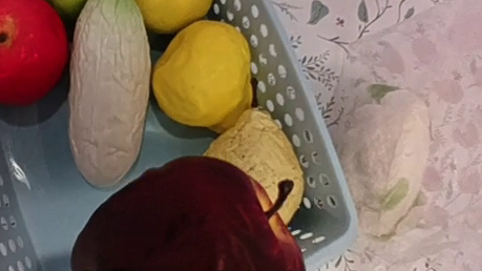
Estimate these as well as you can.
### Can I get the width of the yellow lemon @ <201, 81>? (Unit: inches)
That'd be about 2.5 inches.

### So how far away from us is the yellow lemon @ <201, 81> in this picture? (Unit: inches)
8.7 inches.

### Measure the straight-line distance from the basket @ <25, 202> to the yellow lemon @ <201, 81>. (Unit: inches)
They're about 6.0 inches apart.

